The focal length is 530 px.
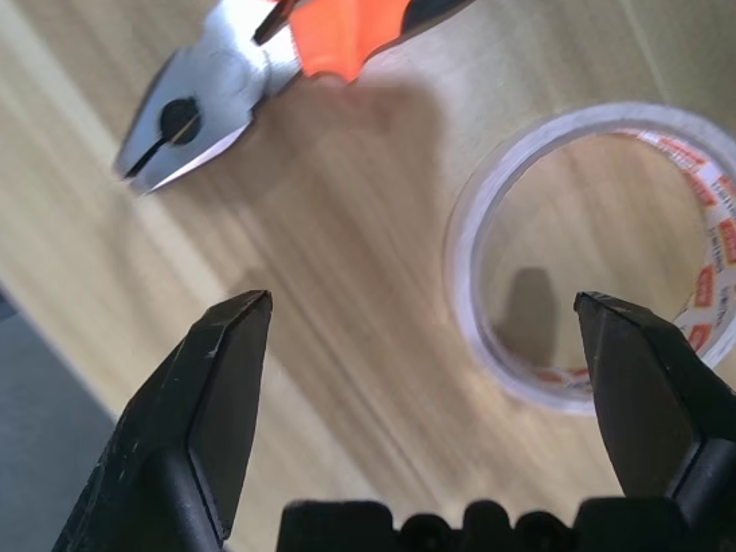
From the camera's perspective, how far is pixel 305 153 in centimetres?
14.4

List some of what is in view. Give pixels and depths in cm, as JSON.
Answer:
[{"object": "tape roll", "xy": [611, 249], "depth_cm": 15.1}]

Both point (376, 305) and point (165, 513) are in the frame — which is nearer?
point (165, 513)

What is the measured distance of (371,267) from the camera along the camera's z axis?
15.2 centimetres

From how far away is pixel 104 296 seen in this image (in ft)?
0.500

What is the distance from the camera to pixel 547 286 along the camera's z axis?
0.154 m

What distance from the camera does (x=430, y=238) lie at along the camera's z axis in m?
0.150

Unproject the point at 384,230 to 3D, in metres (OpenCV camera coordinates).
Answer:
(0.005, -0.013, 0.149)

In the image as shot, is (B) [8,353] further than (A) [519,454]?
Yes

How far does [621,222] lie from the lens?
15.0 centimetres

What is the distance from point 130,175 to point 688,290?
0.161 meters

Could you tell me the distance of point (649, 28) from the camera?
13.7 cm

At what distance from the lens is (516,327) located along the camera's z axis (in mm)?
157

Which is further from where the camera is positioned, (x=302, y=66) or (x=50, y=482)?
(x=50, y=482)

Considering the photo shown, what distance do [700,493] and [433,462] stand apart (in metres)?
0.097

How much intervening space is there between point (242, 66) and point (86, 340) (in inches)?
3.55

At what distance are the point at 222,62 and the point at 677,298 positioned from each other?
142 mm

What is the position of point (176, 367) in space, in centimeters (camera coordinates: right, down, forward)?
(-3.2, 1.5, 9.1)
